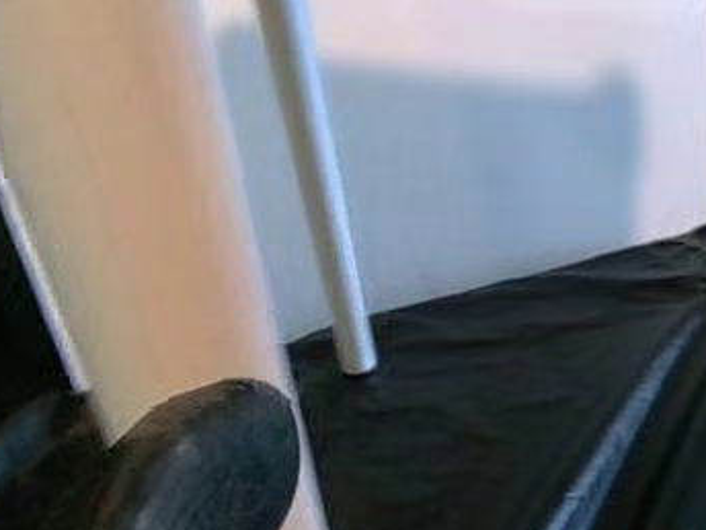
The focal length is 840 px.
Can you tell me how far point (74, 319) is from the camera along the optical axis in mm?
170

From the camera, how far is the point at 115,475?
0.074 meters

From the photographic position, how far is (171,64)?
154 mm

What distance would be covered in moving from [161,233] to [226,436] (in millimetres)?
75

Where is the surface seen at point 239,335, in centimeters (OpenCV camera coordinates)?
(-2.1, 1.3, 15.8)

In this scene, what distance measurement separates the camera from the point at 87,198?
15.7cm

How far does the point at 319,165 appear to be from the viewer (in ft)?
1.989

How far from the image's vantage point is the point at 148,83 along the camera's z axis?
15.2 centimetres

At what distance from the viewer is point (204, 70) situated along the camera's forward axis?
0.158 metres

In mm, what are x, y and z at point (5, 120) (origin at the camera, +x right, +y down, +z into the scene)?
(-61, -25, 159)

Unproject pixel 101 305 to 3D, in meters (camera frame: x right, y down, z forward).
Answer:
(-0.046, 0.008, 0.163)

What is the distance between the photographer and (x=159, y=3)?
0.496ft

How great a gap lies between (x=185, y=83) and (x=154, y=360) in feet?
0.164

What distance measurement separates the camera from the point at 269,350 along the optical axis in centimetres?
16.5
